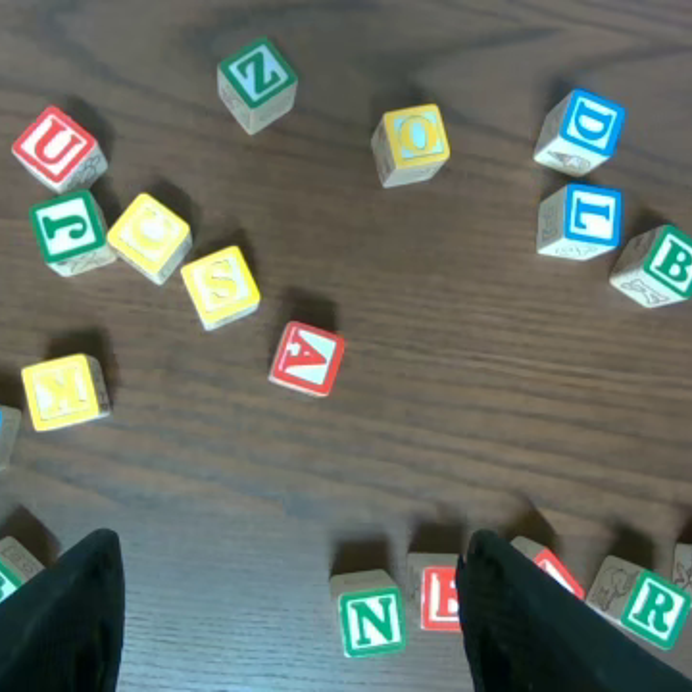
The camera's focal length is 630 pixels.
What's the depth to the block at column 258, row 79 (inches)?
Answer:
The block at column 258, row 79 sits about 12.2 in away.
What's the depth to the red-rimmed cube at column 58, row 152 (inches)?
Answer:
The red-rimmed cube at column 58, row 152 sits about 11.7 in away.
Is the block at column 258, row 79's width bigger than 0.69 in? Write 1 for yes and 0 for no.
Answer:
1
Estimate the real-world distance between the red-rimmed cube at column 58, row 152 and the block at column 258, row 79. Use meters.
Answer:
Estimated: 0.104 m.
